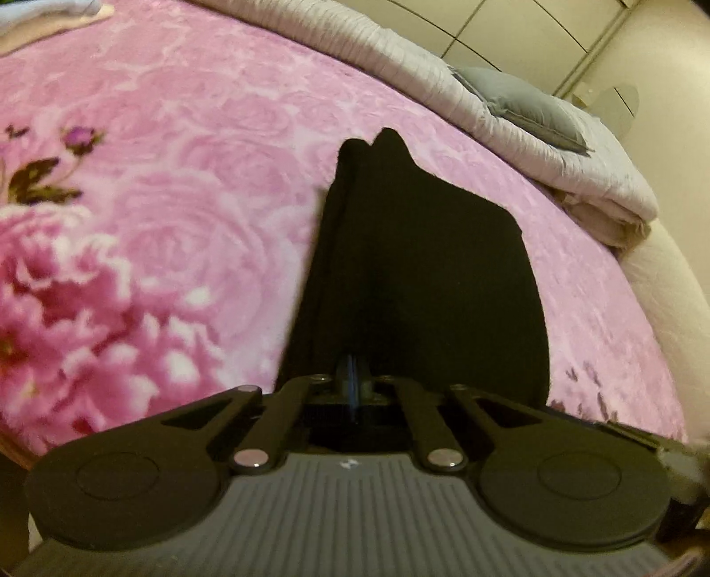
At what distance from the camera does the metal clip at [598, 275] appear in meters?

Metal clip not found

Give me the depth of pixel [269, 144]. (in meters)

0.307

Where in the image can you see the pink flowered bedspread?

[200, 178]

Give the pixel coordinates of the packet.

Not in view

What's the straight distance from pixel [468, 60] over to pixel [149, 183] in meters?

2.389

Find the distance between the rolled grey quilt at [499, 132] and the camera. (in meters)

0.766

